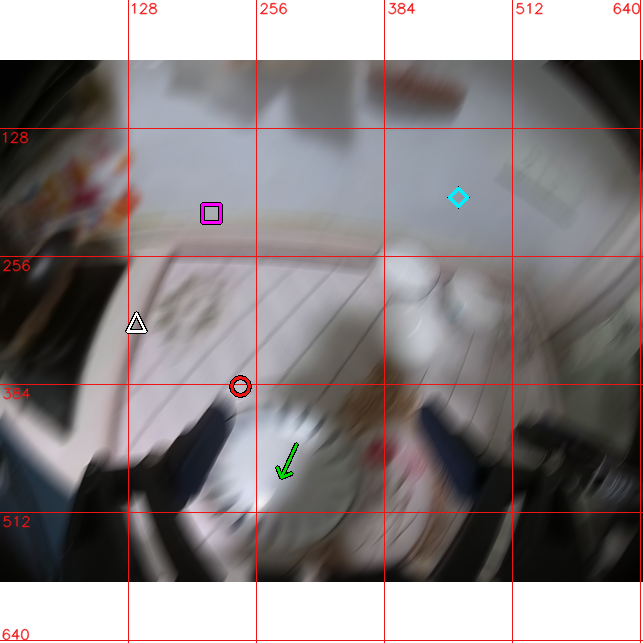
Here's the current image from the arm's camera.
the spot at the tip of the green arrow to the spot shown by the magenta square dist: 472 millimetres.
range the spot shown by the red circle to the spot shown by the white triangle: 235 millimetres.
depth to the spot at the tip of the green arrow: 266 millimetres.
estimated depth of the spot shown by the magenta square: 412 millimetres.
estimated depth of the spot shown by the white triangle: 346 millimetres.
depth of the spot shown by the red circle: 326 millimetres.
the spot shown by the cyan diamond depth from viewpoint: 348 millimetres.
